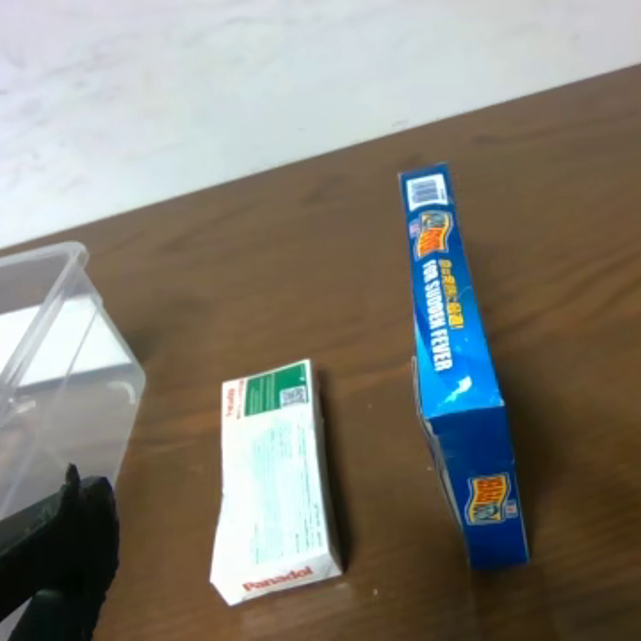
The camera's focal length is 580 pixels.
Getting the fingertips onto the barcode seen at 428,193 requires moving 1.2 centimeters to the right, 1.1 centimeters up and 20.4 centimeters forward.
